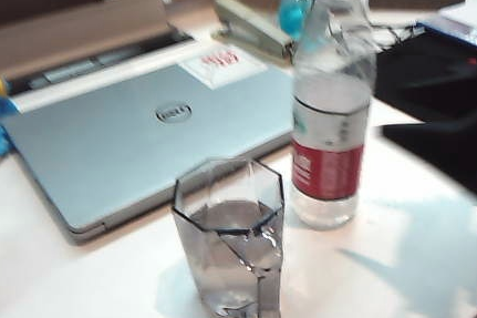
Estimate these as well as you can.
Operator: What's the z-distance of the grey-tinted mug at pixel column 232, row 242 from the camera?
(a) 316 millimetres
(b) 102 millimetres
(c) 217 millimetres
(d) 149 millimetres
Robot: a
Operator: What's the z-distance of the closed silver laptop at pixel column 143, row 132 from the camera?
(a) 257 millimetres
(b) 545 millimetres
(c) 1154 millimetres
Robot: b
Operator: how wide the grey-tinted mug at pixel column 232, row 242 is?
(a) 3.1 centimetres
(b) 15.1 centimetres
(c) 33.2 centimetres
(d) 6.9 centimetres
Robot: d
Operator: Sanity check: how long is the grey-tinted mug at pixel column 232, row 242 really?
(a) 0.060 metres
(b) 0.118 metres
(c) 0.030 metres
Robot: b
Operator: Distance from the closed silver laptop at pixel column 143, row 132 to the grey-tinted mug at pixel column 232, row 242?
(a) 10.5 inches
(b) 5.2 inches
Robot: a
